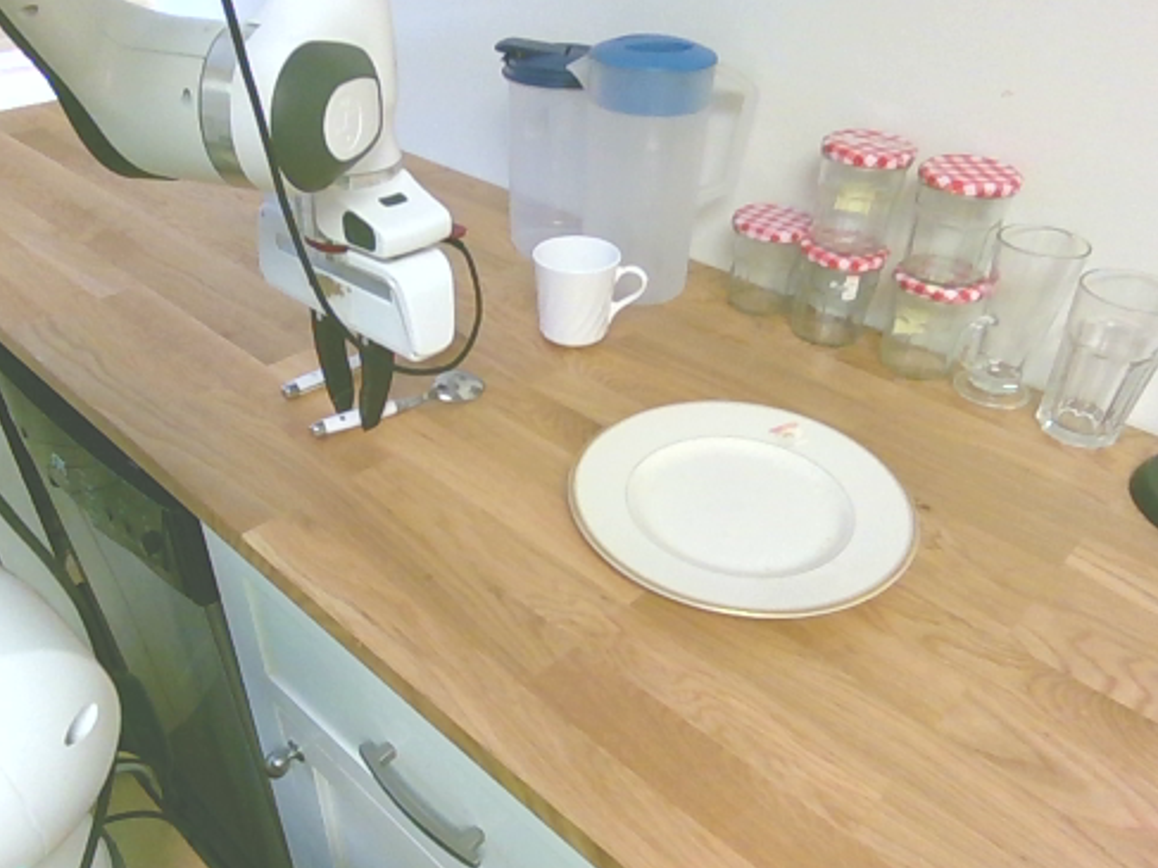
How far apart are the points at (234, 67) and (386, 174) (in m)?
0.147
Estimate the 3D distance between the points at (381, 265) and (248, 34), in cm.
16.5
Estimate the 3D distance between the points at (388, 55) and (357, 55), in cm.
6.3
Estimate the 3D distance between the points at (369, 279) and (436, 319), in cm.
5.9
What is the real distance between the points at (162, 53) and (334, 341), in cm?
27.3
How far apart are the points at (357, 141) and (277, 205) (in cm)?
17.2
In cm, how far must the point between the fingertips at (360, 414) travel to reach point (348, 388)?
2.7
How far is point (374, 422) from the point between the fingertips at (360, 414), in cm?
3.5
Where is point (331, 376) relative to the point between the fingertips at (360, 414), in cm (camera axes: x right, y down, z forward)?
-2.2, -3.1, -1.3
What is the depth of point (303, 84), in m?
0.525
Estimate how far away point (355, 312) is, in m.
0.709
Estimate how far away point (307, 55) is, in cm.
52.8
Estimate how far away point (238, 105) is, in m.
0.526
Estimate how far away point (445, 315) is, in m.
0.680
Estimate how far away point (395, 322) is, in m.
0.679
